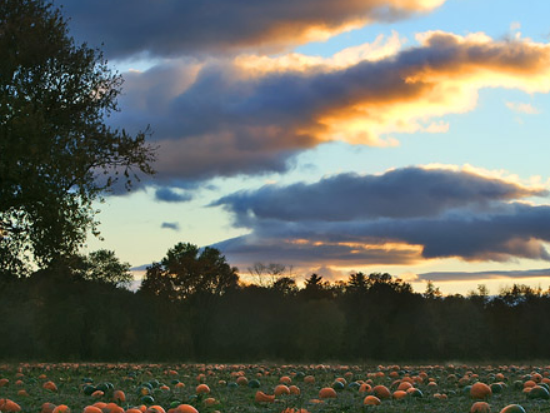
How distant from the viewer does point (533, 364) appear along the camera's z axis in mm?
26425

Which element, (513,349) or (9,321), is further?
(513,349)

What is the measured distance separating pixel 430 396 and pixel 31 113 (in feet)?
50.7

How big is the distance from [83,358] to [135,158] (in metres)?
14.8

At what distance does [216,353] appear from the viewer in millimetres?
40677

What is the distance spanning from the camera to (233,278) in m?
48.5

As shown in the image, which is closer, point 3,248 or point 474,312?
point 3,248

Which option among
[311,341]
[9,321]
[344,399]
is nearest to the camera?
[344,399]

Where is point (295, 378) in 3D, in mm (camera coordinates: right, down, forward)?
(416, 3459, 15836)

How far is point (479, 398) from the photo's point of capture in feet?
36.6

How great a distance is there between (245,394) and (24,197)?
12.0m

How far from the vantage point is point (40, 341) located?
37947 mm

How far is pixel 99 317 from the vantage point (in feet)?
128

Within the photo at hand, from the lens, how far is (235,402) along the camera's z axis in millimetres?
10634

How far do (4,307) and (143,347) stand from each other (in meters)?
7.69

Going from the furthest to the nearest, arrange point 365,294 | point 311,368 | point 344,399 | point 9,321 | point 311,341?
1. point 365,294
2. point 311,341
3. point 9,321
4. point 311,368
5. point 344,399

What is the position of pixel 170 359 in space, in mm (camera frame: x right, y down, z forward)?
(-4883, 7172, 36960)

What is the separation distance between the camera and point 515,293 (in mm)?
53931

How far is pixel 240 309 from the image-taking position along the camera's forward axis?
143ft

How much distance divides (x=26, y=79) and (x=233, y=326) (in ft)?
67.4

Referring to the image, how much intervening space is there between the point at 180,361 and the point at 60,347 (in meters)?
6.72

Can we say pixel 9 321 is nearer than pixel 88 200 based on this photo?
No

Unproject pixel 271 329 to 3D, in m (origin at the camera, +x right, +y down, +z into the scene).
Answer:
(-0.17, 6.70, 42.82)
